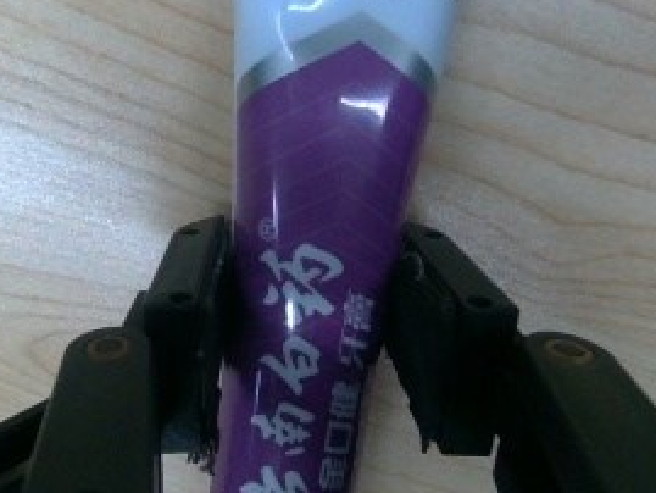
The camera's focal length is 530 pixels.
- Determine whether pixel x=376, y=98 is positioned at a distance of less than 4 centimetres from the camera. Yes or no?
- no
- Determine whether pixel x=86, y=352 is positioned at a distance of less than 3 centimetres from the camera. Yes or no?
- no
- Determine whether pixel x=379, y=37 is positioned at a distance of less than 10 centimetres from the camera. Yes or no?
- yes
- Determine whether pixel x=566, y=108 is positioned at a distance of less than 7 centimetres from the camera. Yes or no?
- no
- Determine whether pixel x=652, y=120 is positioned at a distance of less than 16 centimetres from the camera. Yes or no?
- yes
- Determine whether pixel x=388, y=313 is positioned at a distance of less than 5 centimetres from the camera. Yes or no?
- no
